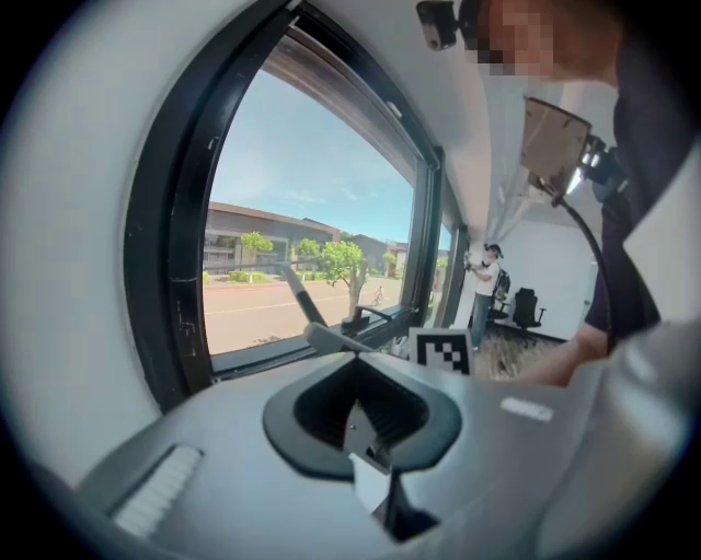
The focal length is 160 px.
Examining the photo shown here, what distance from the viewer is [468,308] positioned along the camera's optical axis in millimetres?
2374

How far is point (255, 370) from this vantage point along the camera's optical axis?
0.243 meters

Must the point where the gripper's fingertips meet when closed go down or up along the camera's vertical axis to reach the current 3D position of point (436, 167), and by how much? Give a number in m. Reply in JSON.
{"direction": "up", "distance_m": 0.569}

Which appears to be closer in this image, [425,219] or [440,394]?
[440,394]

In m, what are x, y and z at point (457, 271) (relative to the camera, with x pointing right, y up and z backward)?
(1.466, 0.055, -2.054)

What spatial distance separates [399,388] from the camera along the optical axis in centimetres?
6.7

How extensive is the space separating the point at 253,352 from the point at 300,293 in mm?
178

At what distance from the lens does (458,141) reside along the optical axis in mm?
558

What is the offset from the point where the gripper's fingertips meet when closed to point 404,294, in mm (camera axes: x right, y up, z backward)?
(244, -36, -642)

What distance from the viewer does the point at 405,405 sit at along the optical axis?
0.206 feet

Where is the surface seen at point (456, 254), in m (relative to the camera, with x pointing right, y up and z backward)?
(1.402, 0.288, -1.980)

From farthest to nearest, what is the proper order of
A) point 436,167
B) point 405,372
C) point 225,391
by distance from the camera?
point 436,167, point 405,372, point 225,391

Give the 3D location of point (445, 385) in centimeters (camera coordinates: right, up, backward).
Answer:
(4.3, -5.0, -6.1)

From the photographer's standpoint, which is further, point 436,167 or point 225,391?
point 436,167

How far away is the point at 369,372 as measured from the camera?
85 mm

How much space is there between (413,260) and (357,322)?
426mm

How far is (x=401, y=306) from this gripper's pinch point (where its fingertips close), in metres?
0.671

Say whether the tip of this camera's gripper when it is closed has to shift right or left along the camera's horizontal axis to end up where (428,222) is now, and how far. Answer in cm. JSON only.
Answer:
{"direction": "right", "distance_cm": 34.4}

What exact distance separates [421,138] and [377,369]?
0.746 metres

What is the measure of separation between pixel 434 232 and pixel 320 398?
0.784 metres

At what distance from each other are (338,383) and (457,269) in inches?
96.78

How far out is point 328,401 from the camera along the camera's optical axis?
0.237 feet

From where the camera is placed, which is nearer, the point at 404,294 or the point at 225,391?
the point at 225,391

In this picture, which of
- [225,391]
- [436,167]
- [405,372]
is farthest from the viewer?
[436,167]

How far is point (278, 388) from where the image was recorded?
0.061m

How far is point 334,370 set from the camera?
80 millimetres

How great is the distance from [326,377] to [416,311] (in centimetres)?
74.1
